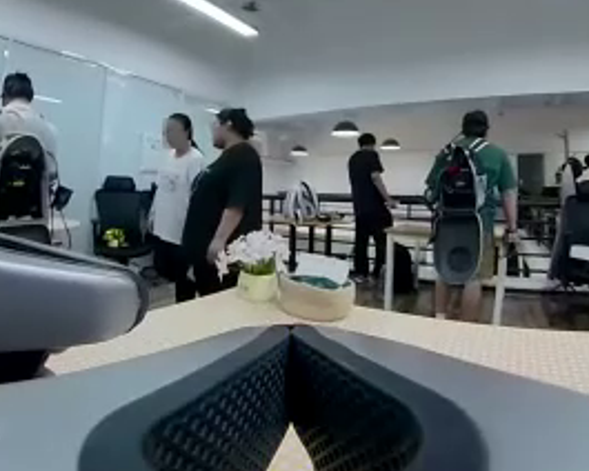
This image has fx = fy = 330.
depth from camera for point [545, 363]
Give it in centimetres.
57.7 cm
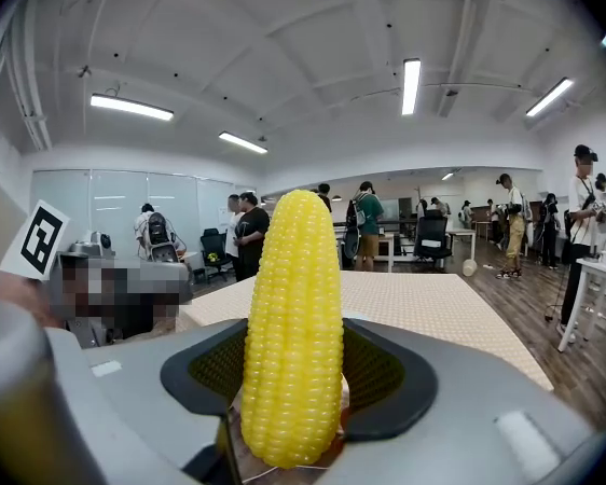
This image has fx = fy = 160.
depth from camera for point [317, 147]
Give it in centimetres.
383.8 cm
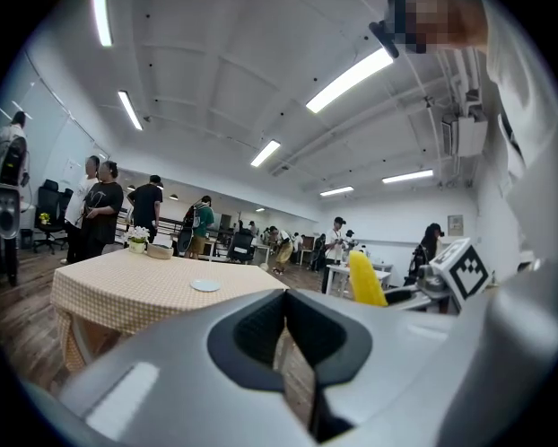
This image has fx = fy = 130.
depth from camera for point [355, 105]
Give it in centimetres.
175.2 cm
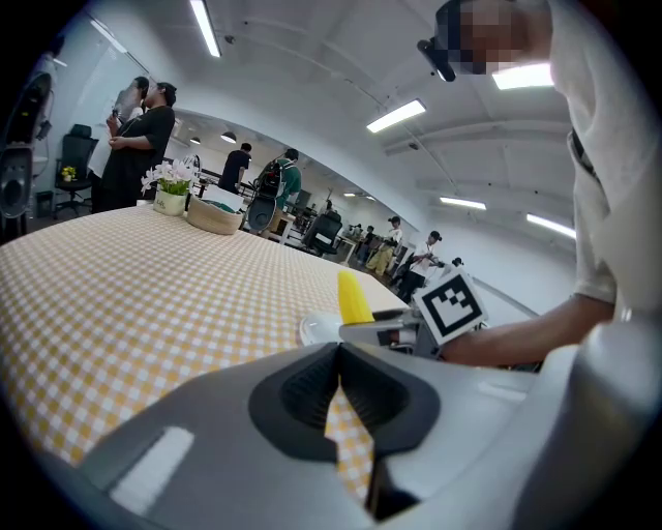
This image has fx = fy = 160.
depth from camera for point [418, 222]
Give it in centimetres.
464.8 cm
